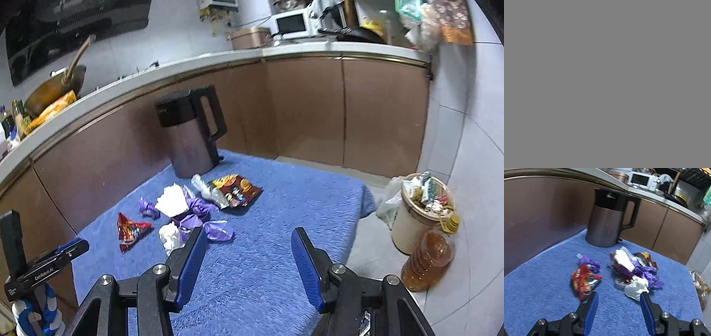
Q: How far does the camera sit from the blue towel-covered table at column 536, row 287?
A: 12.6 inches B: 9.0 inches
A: B: 9.0 inches
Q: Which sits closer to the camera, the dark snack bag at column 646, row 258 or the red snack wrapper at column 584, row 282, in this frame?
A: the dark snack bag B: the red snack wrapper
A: B: the red snack wrapper
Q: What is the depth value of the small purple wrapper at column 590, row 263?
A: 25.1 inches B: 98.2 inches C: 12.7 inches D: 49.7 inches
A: C: 12.7 inches
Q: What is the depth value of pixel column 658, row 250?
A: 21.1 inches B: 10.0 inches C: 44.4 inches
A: C: 44.4 inches
